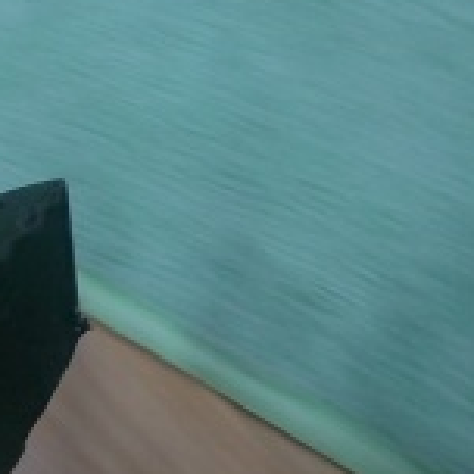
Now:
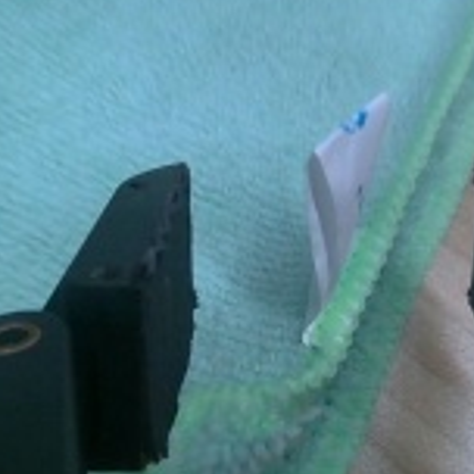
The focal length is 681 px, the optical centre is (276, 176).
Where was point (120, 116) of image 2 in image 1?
out of view
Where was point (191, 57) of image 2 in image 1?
out of view
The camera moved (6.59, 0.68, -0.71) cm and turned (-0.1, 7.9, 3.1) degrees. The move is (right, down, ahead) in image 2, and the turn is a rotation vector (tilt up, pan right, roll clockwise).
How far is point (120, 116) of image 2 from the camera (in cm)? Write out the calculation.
Same point in image 1: out of view, so can't triangulate
Estimated depth ≈ 14.7 cm
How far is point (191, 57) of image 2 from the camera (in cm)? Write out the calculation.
Same point in image 1: out of view, so can't triangulate
Estimated depth ≈ 15.3 cm
